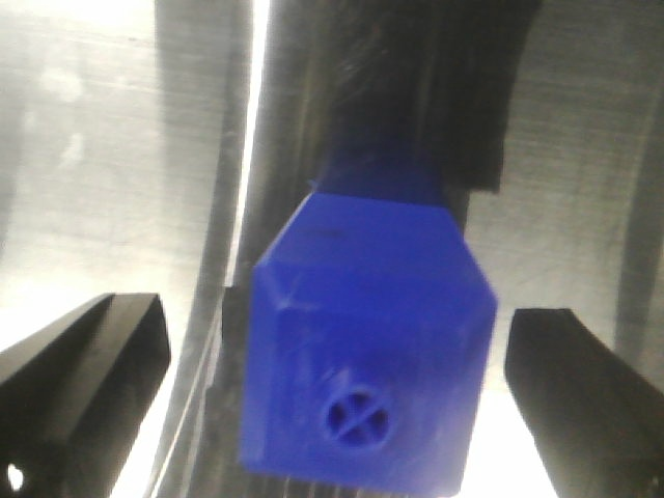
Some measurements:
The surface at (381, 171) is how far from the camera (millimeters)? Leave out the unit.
157
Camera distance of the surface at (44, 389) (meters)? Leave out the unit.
0.081
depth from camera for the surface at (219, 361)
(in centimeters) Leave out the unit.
17.8
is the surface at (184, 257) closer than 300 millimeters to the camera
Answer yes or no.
yes
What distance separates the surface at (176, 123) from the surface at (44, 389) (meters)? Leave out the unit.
0.098
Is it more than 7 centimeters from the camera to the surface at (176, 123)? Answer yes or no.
yes
